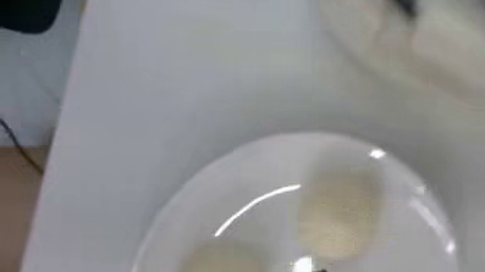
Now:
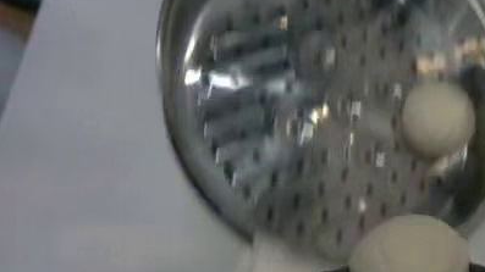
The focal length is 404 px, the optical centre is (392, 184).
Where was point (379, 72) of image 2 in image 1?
out of view
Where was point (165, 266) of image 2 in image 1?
[280, 76]
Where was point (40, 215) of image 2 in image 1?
[158, 1]
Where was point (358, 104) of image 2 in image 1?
out of view
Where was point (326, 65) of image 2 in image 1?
out of view
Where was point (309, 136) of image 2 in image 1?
out of view
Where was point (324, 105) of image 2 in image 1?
out of view
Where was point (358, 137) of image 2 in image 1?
out of view
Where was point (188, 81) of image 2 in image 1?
out of view
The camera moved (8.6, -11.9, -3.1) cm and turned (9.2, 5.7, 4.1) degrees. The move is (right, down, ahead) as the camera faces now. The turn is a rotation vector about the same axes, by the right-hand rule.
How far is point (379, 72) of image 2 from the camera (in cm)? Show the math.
Match in image 1: out of view, so can't triangulate
Depth ≈ 40.1 cm
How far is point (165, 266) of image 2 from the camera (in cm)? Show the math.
Match in image 1: (280, 76)
Lens distortion: small
Corrected for the turn = (280, 76) rotated by (-9.2, -5.7, -4.1) degrees = (234, 150)
Parallax in y = 150 − 266 = -116 px
Pixels from centre = 150 − 184 = -34 px
Depth = (focal length × move down − pixels from centre × move ahead) ÷ parallax = (404 × (-11.9) − (-34) × (-3.1)) ÷ (-116) = (-4807.6 − 105.4) ÷ (-116) = -4913 ÷ (-116) = 42.4 cm
